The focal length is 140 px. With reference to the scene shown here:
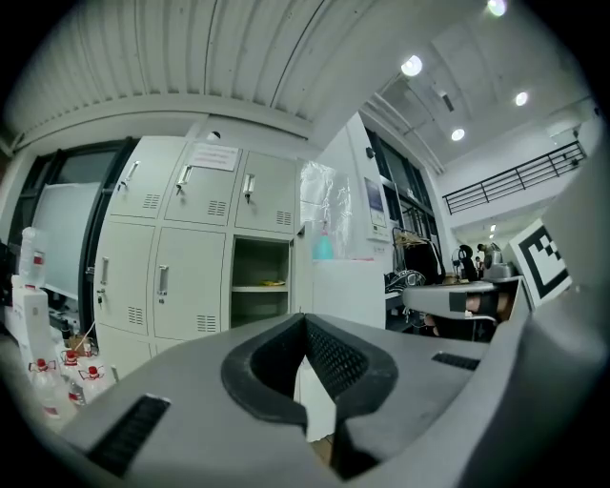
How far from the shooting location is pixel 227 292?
48.6cm

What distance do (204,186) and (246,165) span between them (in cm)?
22.2

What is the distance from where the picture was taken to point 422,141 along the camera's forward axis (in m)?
3.479

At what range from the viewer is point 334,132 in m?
1.360

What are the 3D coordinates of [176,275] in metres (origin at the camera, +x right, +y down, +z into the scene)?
(-0.464, 0.116, 0.416)

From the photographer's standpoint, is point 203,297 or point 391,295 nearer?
point 203,297

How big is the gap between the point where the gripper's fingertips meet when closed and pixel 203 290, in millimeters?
521

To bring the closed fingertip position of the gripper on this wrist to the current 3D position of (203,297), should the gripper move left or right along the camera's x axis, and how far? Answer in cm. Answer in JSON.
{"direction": "left", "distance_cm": 37.7}

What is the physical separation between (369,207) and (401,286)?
3.333 ft

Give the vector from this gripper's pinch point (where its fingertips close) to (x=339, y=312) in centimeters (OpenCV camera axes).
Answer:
(15.1, 25.8, 50.0)

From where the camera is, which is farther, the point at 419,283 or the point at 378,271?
the point at 419,283

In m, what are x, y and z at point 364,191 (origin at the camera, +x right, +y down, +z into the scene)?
(0.767, -0.679, 1.707)

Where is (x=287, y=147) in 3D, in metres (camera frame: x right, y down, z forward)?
(-0.183, -1.022, 1.348)

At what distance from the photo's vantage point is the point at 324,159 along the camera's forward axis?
5.054ft

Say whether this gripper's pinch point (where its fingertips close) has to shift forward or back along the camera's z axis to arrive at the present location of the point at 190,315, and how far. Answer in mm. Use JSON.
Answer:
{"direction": "forward", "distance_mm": 298}

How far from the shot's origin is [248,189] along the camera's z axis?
60.0 cm

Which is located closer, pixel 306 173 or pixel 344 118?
pixel 306 173

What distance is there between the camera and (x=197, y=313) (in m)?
0.423

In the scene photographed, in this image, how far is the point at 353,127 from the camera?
83.27 inches

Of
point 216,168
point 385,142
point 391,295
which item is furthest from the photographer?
point 385,142

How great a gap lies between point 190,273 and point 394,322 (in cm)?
161.8

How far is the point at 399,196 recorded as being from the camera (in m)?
2.875

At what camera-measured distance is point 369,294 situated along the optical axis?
710mm

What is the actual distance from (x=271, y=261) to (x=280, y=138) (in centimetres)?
130.4

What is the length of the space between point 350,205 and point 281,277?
2.252ft

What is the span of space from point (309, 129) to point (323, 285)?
1706 mm

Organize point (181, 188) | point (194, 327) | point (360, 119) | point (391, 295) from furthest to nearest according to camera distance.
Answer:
point (360, 119) → point (391, 295) → point (181, 188) → point (194, 327)
